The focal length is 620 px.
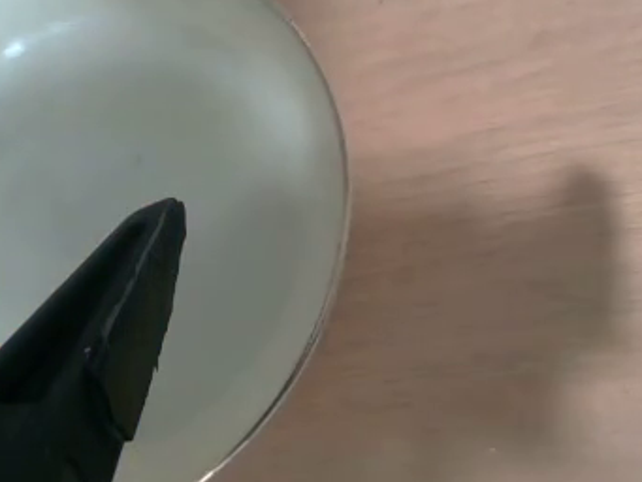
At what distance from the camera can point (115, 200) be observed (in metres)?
0.21

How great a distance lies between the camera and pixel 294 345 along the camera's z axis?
161 mm

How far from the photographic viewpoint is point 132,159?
8.23 inches

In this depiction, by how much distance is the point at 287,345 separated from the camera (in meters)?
0.16

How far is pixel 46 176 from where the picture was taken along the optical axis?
216 millimetres

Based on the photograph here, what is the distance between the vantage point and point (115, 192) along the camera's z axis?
8.20 inches

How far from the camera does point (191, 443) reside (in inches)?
6.83

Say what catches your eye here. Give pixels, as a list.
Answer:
- shallow dish [44,221]

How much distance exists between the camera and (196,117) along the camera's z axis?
0.20m
